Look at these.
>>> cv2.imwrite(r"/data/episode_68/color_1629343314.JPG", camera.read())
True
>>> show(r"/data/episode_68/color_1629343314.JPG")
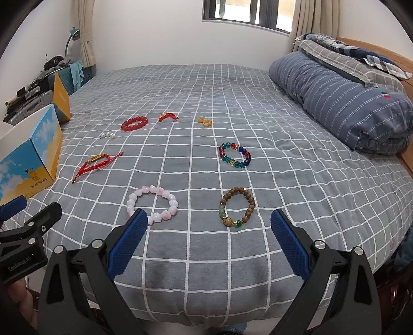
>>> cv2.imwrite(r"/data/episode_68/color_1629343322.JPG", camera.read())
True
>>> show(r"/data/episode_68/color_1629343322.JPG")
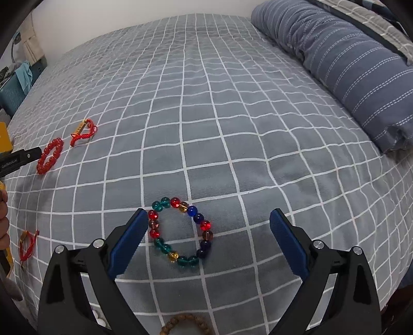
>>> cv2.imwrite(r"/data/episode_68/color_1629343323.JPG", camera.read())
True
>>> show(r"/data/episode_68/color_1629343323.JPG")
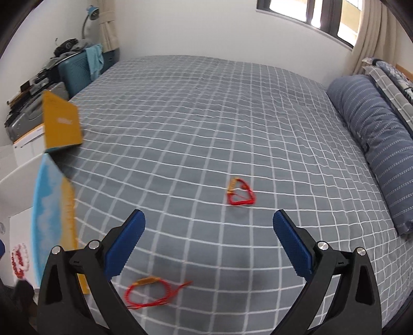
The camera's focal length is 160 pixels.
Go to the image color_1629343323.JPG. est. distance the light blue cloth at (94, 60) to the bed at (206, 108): 0.93 m
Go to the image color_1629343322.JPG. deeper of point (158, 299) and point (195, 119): point (195, 119)
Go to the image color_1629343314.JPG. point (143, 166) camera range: 0.27 m
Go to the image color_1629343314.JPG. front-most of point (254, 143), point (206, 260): point (206, 260)
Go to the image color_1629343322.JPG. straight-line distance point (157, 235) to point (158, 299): 0.07 m
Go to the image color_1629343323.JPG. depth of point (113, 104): 0.52 m
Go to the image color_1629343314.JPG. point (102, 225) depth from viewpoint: 0.17 m
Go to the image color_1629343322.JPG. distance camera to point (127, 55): 0.41 m
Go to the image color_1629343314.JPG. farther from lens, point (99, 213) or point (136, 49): point (136, 49)
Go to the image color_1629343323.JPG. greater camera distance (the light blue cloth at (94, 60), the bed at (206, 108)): the light blue cloth
